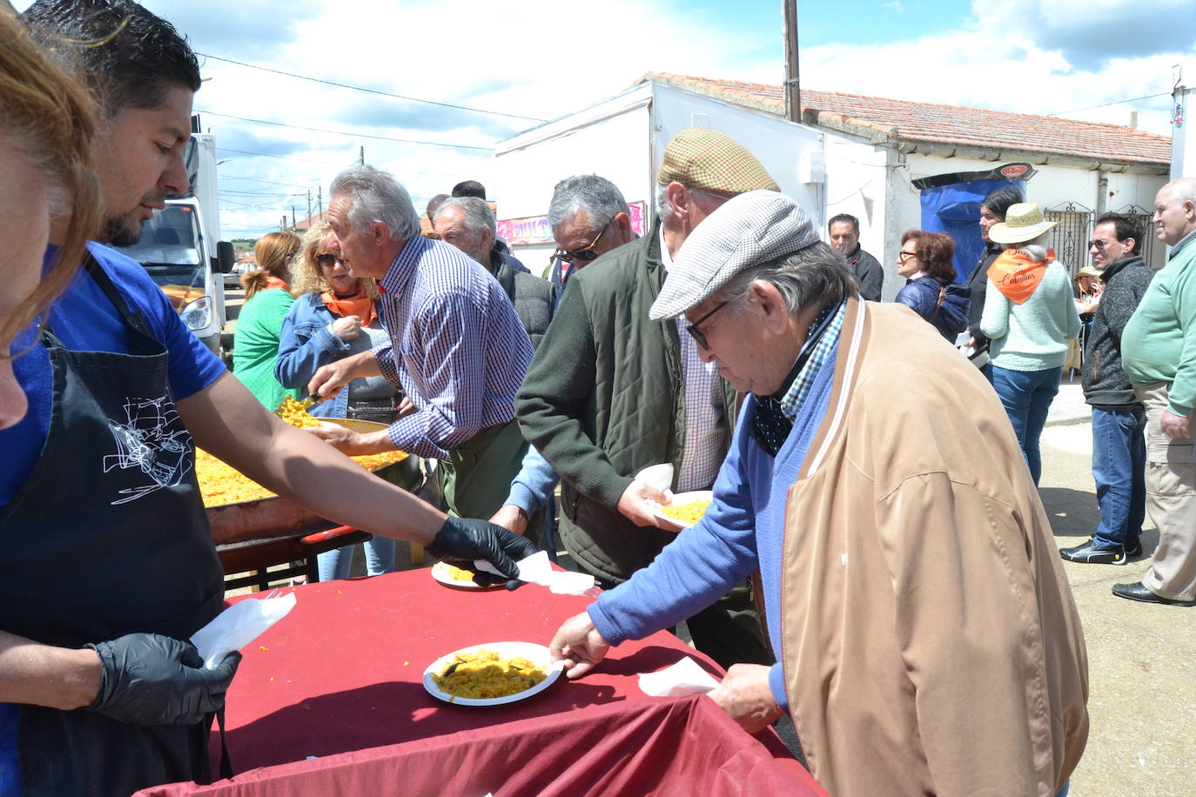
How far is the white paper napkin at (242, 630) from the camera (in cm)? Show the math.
Opposite edges: (202, 660), (291, 591)
Real size ≈ 18.5 cm
Apparent size = √((291 − 202)² + (660 − 591)²) = 113 px
Focal length ≈ 810 px
Distance = focal length × real size ÷ apparent size = 810 × 18.5 ÷ 113 = 132.6 cm
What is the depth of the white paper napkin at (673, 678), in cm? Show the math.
Opposite edges: (638, 686), (715, 677)
Real size ≈ 15.0 cm
Apparent size = √((715 − 638)² + (686 − 677)²) = 78 px
Distance = focal length × real size ÷ apparent size = 810 × 15.0 ÷ 78 = 155.8 cm
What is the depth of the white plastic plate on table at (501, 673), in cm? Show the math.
Opposite edges: (422, 680), (563, 668)
Real size ≈ 30.2 cm
Apparent size = √((563 − 422)² + (680 − 668)²) = 142 px
Distance = focal length × real size ÷ apparent size = 810 × 30.2 ÷ 142 = 172.3 cm
